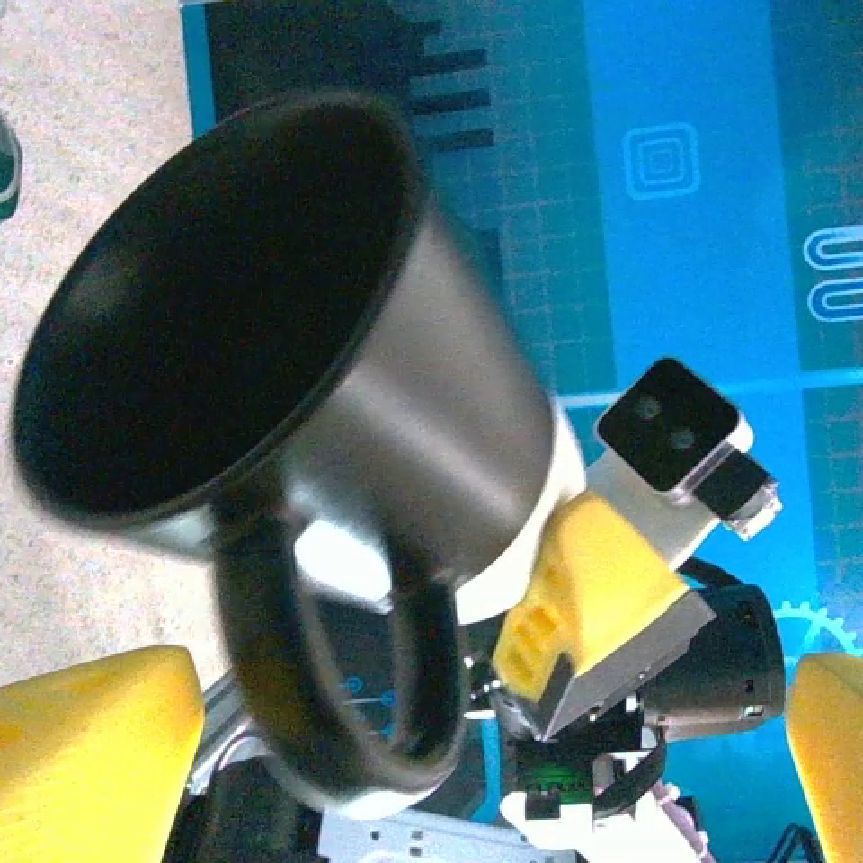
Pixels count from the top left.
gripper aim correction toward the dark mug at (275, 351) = 48 mm left, 19 mm up
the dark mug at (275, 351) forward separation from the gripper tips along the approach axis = 76 mm
